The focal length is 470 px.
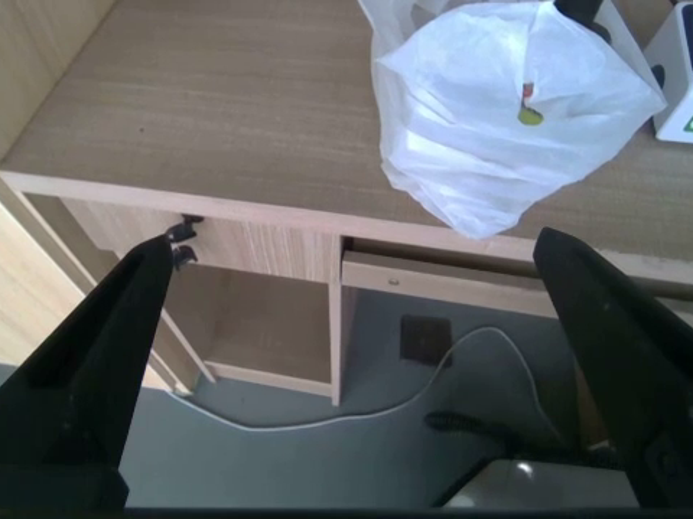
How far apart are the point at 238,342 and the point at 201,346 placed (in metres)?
0.071

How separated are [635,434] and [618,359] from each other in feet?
0.046

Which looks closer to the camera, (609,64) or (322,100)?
(609,64)

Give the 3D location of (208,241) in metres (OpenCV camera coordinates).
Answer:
(-0.123, -0.016, 0.404)

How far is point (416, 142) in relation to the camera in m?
0.294

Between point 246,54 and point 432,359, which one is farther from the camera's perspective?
point 432,359

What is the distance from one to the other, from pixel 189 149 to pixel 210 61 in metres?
0.113

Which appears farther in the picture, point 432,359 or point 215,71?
point 432,359

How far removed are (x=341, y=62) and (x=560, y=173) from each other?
22.1 cm

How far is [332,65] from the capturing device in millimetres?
420

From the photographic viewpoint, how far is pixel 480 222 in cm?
31.5

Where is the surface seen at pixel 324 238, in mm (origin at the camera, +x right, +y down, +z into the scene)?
(-19, -17, 377)

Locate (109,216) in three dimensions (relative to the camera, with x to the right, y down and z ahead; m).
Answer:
(-0.211, -0.038, 0.396)

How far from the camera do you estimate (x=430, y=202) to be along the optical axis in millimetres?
322

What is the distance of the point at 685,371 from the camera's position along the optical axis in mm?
89

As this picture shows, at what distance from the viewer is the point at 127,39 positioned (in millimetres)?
435

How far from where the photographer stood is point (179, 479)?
0.767 metres

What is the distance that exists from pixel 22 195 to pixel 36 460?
1.286ft

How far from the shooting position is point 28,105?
367mm

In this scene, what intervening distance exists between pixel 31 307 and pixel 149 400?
35.7 centimetres

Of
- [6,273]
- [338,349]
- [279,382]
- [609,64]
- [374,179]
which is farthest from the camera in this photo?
[279,382]

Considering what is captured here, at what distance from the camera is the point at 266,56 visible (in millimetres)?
424

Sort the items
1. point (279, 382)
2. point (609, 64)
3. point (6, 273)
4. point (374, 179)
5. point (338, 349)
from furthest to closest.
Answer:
1. point (279, 382)
2. point (338, 349)
3. point (6, 273)
4. point (374, 179)
5. point (609, 64)
